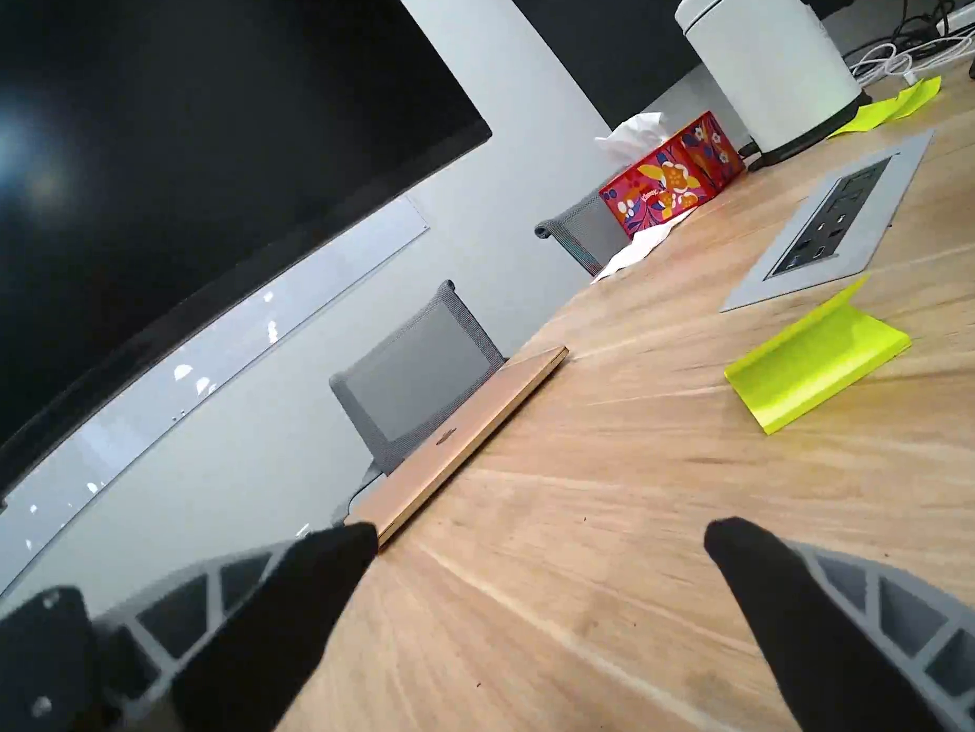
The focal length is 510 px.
Checking the neon yellow-green sticky note at pixel 836,346 against the grey socket plate at pixel 859,244, the one with less depth is the neon yellow-green sticky note.
Physically, the neon yellow-green sticky note at pixel 836,346 is about 7.7 cm in length.
Taking depth into account, the neon yellow-green sticky note at pixel 836,346 and the grey socket plate at pixel 859,244 are 13.3 cm apart.
